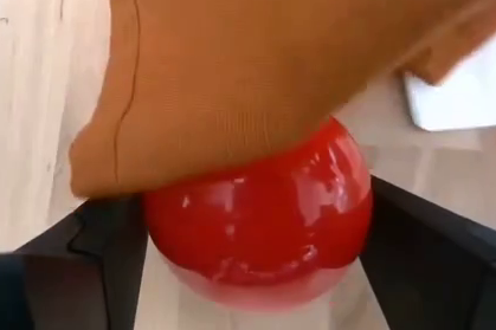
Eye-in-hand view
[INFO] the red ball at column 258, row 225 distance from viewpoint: 7.3 cm.
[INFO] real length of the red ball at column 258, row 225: 4.5 cm.
